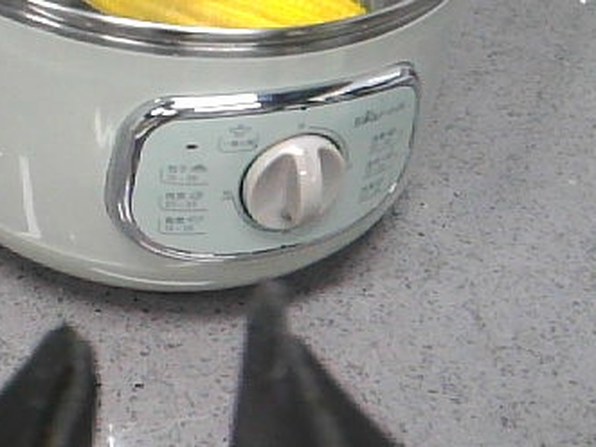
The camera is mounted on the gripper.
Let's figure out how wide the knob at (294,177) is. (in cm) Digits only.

3.9

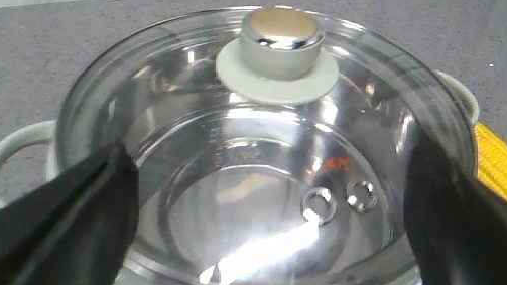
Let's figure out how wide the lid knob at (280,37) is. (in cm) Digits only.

4.3

